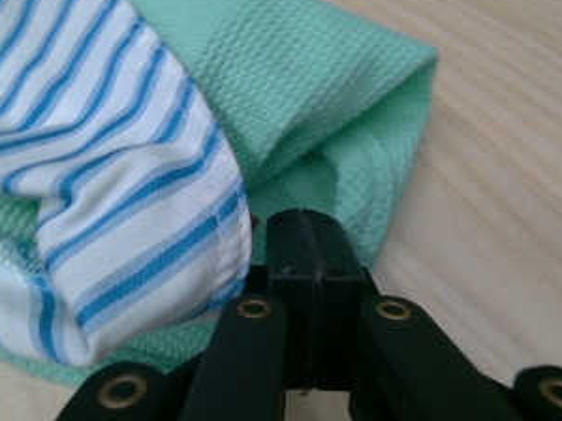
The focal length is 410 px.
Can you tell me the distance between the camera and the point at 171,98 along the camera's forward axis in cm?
9.0

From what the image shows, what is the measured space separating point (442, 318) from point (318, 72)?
72 mm

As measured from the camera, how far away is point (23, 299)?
8.5cm

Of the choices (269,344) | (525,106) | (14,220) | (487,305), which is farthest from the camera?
(525,106)

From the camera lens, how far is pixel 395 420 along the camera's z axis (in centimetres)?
6.1

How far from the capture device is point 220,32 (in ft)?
0.297

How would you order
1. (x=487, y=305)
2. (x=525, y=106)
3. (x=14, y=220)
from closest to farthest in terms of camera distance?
(x=14, y=220) < (x=487, y=305) < (x=525, y=106)

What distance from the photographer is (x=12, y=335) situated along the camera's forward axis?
0.086m

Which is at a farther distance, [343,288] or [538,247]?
[538,247]

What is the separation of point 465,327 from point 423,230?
0.029 metres

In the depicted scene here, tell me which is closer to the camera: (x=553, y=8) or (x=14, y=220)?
(x=14, y=220)

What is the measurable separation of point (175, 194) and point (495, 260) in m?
0.090

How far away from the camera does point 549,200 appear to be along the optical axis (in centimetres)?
12.5

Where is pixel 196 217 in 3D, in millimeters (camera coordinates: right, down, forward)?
(-17, 1, 83)

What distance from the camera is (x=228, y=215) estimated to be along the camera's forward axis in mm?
85

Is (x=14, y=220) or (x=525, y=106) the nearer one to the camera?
(x=14, y=220)

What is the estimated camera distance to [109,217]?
0.270 ft

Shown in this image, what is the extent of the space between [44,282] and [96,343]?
0.019 m

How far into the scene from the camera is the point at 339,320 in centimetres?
7.5

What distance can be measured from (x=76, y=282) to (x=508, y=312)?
4.22 inches

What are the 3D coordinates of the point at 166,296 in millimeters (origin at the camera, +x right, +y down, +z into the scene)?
(-23, 17, 81)

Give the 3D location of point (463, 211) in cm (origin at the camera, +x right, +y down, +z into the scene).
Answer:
(5.4, 0.0, 12.3)
